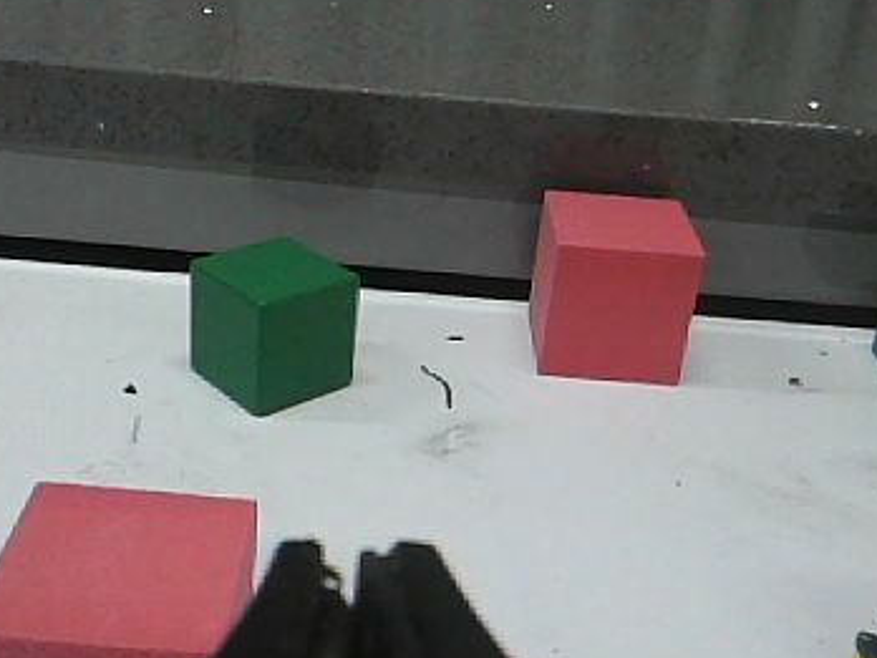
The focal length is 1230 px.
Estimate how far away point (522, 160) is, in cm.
55.3
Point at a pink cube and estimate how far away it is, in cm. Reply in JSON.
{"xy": [616, 278], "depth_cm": 49.7}
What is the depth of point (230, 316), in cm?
46.7
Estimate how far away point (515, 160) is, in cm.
55.3
